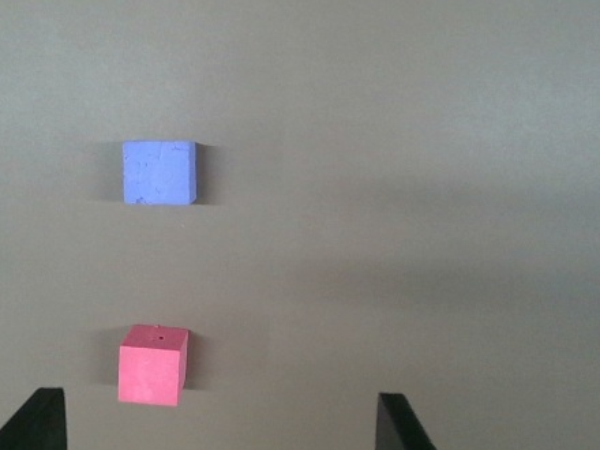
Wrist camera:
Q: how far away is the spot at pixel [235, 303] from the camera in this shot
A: Its depth is about 56.7 centimetres.
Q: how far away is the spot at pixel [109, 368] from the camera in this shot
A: Its depth is about 56.9 centimetres.
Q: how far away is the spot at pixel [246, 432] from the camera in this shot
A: Its depth is about 59.2 centimetres.
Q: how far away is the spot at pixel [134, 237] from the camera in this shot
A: Its depth is about 54.8 centimetres.
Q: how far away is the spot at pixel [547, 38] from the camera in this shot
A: Its depth is about 55.0 centimetres.
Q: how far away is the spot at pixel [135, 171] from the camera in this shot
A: Its depth is about 48.0 centimetres.
